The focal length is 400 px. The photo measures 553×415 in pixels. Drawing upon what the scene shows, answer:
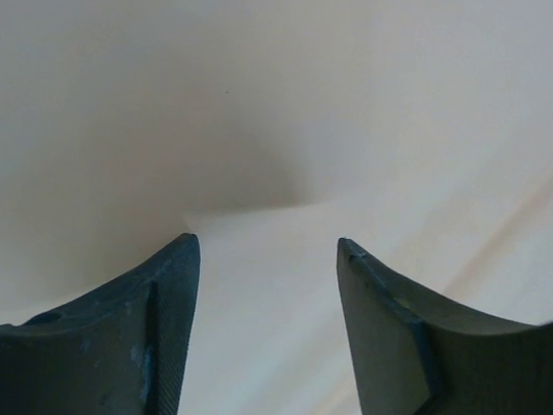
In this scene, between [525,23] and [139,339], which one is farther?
[525,23]

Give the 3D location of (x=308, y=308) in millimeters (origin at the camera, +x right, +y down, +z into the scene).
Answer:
(14, 45, 182)

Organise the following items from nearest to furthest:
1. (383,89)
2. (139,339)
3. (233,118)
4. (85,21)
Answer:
(139,339) < (85,21) < (233,118) < (383,89)

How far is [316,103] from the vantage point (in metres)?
0.159

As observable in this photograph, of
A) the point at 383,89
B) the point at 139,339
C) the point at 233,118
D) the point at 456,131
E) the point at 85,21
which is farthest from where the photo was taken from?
the point at 456,131

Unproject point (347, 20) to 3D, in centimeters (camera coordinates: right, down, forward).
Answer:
(2.8, -7.3, 15.5)

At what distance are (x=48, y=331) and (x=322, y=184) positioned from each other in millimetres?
123

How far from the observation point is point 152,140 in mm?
137

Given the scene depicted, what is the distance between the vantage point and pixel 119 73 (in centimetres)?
12.8

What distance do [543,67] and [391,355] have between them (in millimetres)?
192

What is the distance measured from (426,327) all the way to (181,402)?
0.435 feet

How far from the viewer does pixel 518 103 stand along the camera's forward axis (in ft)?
0.666

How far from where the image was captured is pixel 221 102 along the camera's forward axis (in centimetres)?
14.4

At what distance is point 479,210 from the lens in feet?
0.689

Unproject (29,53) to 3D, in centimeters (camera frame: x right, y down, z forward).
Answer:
(-7.5, -4.7, 11.7)

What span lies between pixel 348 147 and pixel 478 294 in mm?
122

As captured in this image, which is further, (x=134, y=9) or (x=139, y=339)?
(x=134, y=9)

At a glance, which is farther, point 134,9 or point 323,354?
point 323,354

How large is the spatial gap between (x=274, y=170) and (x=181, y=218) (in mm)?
40

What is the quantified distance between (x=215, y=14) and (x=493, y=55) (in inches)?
5.27

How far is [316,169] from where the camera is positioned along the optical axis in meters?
0.166

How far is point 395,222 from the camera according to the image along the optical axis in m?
0.189

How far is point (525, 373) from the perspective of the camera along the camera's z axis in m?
0.047
